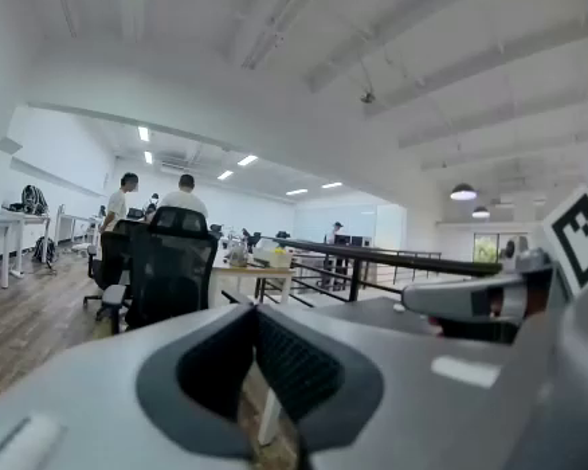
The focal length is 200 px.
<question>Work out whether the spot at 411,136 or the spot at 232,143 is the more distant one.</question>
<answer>The spot at 411,136</answer>
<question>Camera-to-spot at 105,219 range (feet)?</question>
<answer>5.8 feet</answer>
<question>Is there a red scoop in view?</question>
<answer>No</answer>
